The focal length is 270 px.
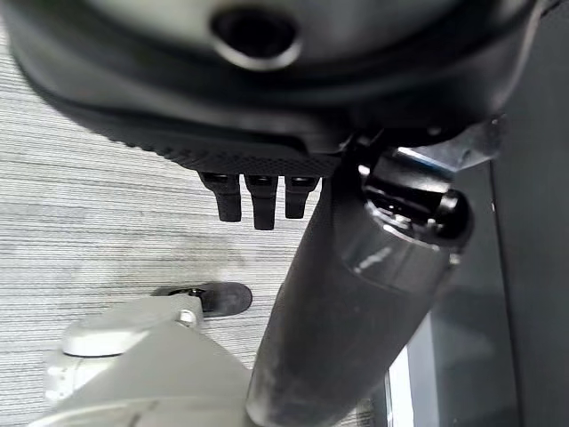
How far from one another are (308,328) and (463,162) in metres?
0.07

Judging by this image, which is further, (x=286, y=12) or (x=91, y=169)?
(x=91, y=169)

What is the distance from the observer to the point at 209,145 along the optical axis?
0.231ft

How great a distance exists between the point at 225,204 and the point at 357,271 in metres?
0.10

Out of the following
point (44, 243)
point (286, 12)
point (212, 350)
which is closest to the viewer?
point (286, 12)

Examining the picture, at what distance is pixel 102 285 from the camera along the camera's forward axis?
0.53 meters

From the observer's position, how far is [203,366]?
0.623 ft

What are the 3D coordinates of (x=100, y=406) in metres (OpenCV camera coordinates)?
(-0.099, 0.092, 0.135)

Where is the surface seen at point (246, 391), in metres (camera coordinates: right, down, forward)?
(-0.029, 0.095, 0.153)

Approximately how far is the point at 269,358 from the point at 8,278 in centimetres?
64.6

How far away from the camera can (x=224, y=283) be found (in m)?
0.59

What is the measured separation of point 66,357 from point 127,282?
1.070 ft

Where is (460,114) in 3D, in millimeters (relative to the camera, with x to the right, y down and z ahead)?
(35, -23, 58)

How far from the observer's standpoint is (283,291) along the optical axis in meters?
0.11

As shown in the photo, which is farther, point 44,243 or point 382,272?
point 44,243

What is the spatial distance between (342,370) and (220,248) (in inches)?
21.35

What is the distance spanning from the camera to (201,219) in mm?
598

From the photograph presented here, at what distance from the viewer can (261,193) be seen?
0.15m

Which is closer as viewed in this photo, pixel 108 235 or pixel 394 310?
pixel 394 310

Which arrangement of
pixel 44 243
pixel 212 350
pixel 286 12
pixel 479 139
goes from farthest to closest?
pixel 44 243 → pixel 212 350 → pixel 479 139 → pixel 286 12

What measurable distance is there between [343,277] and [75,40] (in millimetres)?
77

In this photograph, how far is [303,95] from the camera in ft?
0.18

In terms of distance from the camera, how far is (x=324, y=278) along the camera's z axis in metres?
0.08
